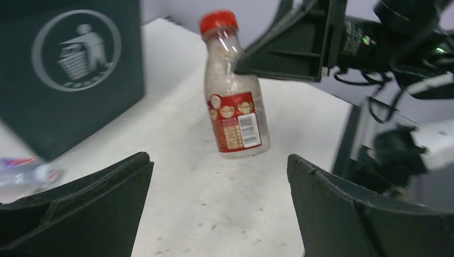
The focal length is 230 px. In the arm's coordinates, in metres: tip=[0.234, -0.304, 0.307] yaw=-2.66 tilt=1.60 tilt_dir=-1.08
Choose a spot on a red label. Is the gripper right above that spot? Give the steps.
Red label: pixel (236, 120)
Spot straight below the gripper: below the image
Gap right in the image ≈ 0.020 m
Gap up in the image ≈ 0.071 m
Image right, in the arm's axes = (cos(yaw), sin(yaw)) = (cos(-2.66), sin(-2.66)) = (-0.886, -0.463)
Image up, in the arm's axes = (-sin(yaw), cos(yaw)) = (0.463, -0.886)
Move = gap right × image right + gap up × image up = 0.020 × (-0.886, -0.463) + 0.071 × (0.463, -0.886) = (0.015, -0.072) m
Target = tip + move = (0.234, -0.304) + (0.015, -0.072) = (0.249, -0.376) m
Distance to move = √(0.015² + (-0.072)²) = 0.074 m
Lined up (within 0.02 m)? 0.074 ≥ 0.02, so no
